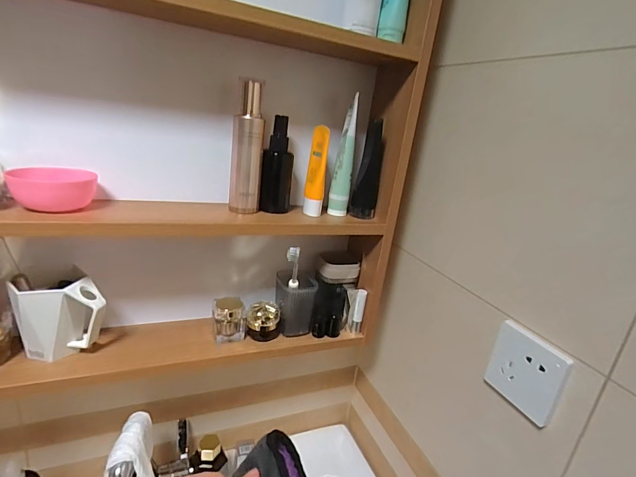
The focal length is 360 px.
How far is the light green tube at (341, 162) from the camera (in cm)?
54.4
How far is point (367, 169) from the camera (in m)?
0.545
